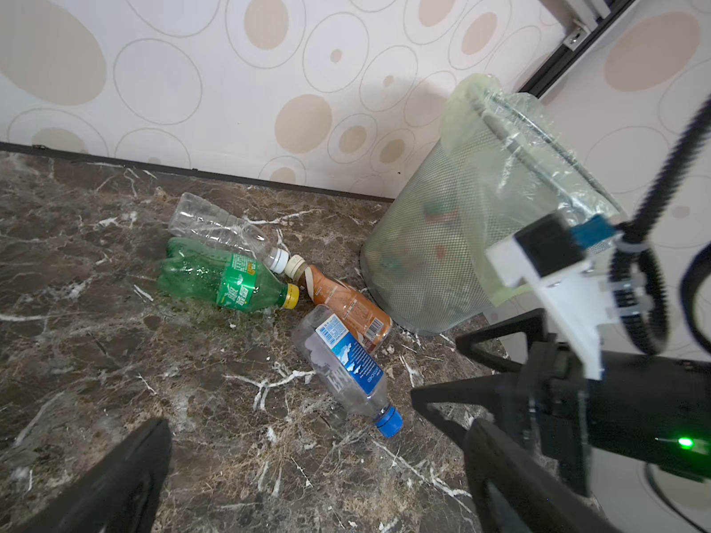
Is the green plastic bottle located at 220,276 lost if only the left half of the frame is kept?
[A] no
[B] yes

A

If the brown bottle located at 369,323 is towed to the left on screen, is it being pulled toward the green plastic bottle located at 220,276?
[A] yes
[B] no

A

